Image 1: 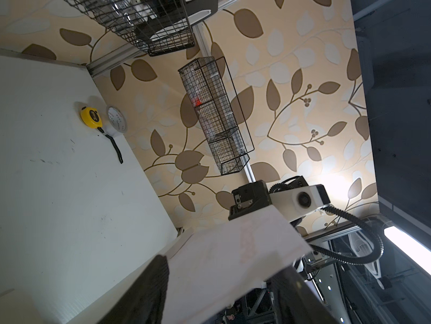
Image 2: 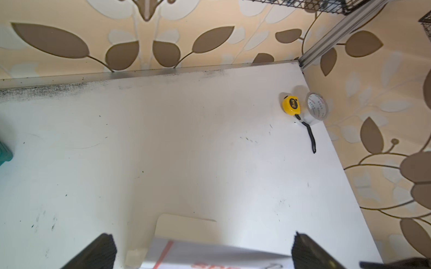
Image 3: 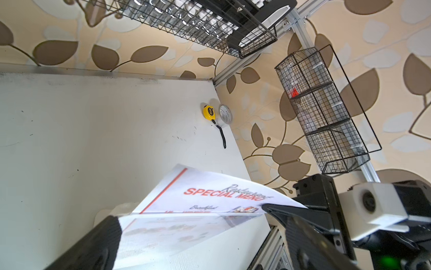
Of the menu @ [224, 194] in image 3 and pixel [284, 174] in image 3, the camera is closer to the menu @ [224, 194] in image 3.
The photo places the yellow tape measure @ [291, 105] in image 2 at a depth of 0.601 m.
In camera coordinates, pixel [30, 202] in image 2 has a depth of 0.311 m.
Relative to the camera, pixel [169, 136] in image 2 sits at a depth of 0.447 m.
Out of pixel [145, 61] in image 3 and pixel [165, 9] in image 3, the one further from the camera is pixel [145, 61] in image 3.
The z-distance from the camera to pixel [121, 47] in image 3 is 0.432 m.
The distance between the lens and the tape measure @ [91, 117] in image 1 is 0.546 m.
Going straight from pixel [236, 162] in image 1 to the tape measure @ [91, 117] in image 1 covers 0.503 m.
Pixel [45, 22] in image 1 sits 0.404 m from the camera.
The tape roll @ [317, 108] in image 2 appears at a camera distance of 0.618 m.
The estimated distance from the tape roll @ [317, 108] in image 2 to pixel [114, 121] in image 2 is 0.599 m.
